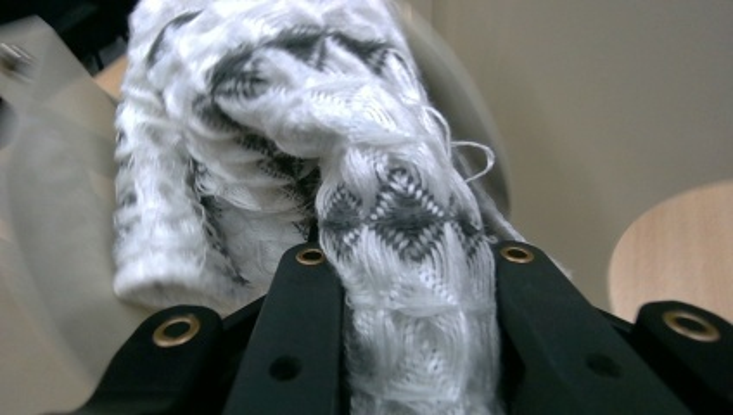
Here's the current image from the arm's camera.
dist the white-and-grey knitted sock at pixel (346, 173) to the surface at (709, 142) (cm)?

27.3 cm

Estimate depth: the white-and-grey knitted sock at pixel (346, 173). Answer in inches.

2.9 in

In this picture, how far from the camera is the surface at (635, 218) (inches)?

8.2 in

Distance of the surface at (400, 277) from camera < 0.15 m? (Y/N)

Y

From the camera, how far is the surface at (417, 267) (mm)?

68 mm

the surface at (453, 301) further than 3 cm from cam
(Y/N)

Y

